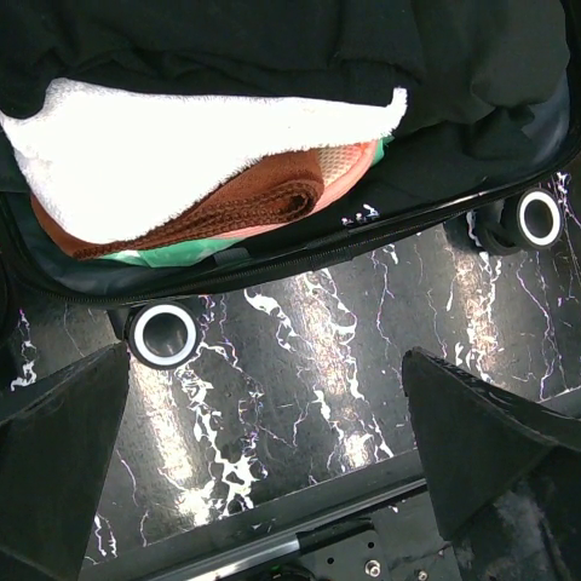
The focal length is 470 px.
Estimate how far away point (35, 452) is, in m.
0.090
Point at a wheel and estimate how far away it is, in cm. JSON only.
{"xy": [164, 334], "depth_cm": 36.0}
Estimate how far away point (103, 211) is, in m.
0.238
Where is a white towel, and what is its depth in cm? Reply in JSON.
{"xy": [184, 157], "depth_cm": 23.3}
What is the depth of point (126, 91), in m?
0.215
